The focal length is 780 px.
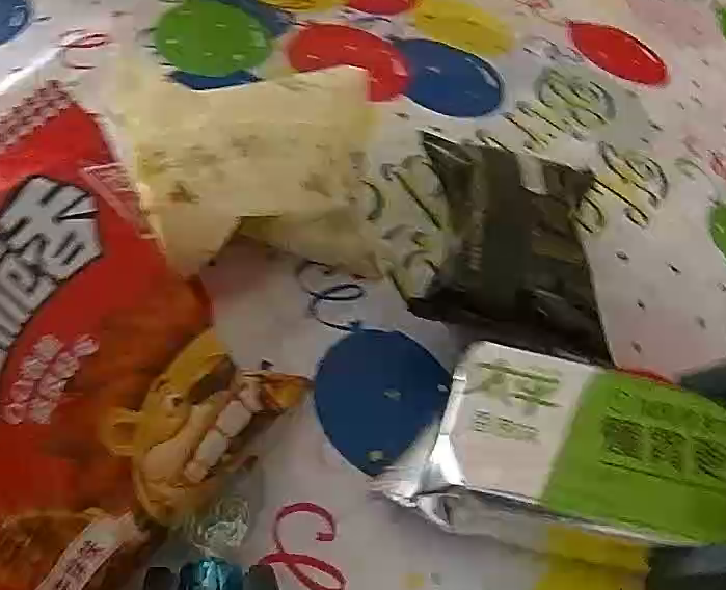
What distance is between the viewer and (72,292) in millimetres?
154

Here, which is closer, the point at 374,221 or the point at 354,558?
the point at 354,558

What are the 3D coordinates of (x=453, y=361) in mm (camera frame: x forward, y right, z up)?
(206, 24, -17)

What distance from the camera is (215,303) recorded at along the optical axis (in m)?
0.209

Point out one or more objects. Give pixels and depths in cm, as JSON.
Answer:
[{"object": "dark packet", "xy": [511, 244], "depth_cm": 19.5}, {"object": "pale packet", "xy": [258, 166], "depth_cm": 19.0}]

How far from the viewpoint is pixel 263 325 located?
8.13 inches

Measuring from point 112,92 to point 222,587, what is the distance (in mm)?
195

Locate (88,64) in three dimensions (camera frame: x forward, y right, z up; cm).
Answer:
(27.1, -9.8, 8.9)

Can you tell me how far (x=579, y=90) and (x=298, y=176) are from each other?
0.491 ft

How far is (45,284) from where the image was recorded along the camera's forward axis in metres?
0.152

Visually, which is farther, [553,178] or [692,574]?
[553,178]

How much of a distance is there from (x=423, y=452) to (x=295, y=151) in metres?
0.081

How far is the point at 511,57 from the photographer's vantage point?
0.982 feet

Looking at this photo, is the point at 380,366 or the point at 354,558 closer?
the point at 354,558

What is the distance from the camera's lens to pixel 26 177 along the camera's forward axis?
15.8 cm

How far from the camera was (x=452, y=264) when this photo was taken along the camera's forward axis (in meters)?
0.194

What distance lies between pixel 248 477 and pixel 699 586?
107 millimetres

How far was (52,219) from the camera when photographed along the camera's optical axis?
0.156 m
